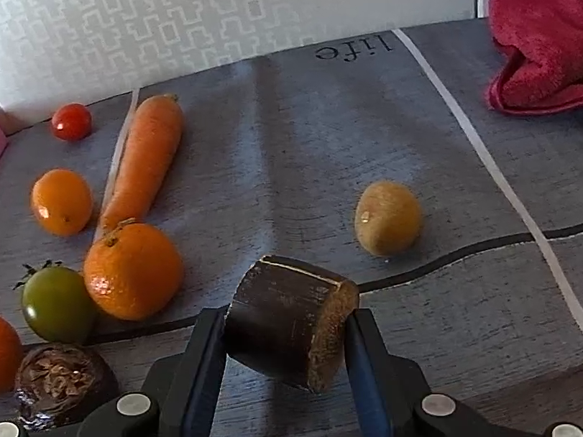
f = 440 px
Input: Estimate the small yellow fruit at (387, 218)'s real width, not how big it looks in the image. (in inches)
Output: Approximately 1.0 inches
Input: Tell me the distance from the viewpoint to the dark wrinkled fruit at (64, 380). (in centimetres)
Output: Approximately 13.2 centimetres
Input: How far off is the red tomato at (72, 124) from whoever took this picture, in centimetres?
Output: Approximately 27.4 centimetres
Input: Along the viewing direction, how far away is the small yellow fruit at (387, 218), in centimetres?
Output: Approximately 15.5 centimetres
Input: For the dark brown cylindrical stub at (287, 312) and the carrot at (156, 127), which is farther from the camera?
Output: The carrot
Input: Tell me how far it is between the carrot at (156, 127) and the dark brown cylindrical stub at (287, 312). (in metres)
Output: Approximately 0.152 metres
